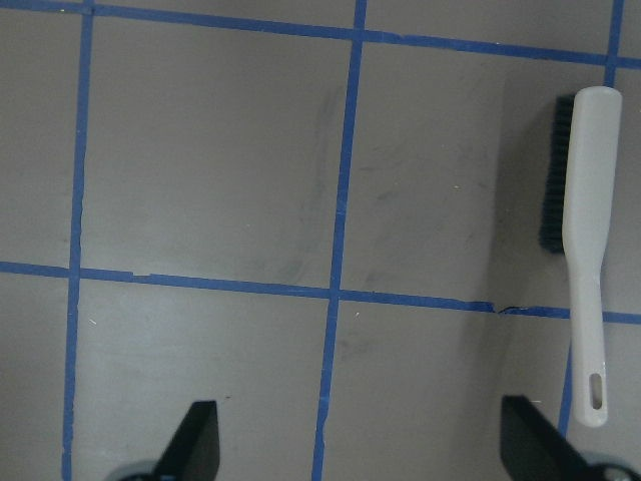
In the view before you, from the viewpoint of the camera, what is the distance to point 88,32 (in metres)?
0.41

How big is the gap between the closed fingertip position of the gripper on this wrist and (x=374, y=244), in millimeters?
286

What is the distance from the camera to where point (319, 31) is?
16.55 inches

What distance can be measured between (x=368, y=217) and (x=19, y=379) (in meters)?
0.37

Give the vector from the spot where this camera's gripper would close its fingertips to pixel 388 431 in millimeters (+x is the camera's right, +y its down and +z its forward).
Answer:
(50, 131, 296)

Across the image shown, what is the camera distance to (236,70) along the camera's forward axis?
422 millimetres

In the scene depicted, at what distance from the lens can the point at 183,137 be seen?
42.6 cm

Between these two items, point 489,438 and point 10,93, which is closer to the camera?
point 10,93

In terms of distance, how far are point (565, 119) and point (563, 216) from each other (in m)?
0.10

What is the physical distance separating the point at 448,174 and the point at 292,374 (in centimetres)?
24.1

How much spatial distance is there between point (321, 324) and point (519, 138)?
0.26 meters

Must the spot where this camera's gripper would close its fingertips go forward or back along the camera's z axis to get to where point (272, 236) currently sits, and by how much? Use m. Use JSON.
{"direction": "forward", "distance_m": 0.276}

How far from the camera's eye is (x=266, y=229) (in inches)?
17.14

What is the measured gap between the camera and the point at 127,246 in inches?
17.06

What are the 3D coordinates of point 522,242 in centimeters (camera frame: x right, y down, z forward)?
(18.7, 0.4, 44.2)

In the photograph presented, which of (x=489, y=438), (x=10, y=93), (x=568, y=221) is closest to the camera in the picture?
(x=568, y=221)

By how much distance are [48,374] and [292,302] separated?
0.803 feet

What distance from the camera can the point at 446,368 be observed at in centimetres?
45.1

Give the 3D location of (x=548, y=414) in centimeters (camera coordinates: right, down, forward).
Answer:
(22.0, 17.6, 45.9)

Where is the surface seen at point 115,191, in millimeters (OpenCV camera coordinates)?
(-195, -42, 429)

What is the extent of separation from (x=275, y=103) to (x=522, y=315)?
1.014ft

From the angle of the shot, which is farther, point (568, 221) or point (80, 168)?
point (80, 168)

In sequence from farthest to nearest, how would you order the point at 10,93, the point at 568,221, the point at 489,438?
the point at 489,438
the point at 10,93
the point at 568,221

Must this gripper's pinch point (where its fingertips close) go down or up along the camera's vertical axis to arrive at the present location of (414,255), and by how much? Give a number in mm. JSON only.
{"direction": "up", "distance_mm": 43}

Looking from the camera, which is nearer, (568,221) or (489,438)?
(568,221)

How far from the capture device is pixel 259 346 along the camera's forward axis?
0.45 meters

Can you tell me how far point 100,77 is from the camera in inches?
16.51
